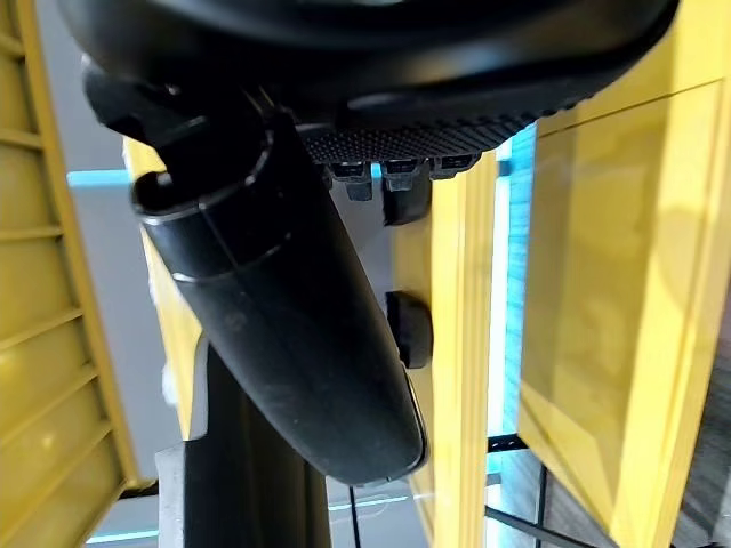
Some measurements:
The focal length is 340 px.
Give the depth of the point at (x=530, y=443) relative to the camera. 0.985 meters.
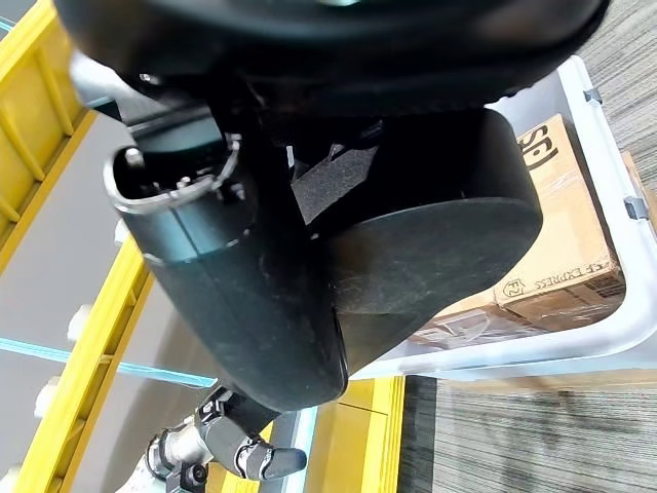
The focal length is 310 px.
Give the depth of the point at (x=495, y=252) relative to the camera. 0.085 meters.
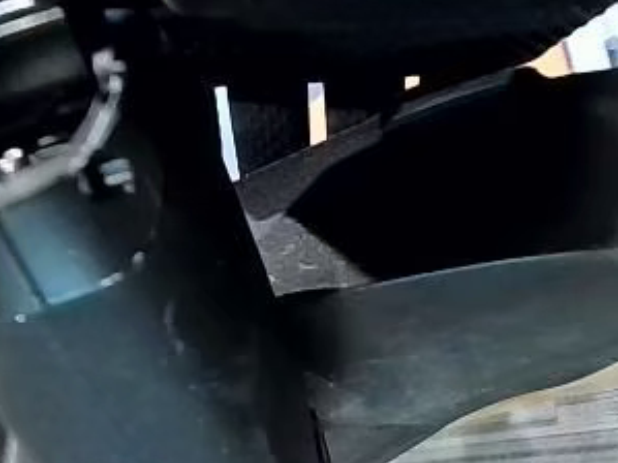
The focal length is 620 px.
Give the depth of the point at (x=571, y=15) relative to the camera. 0.062 meters.
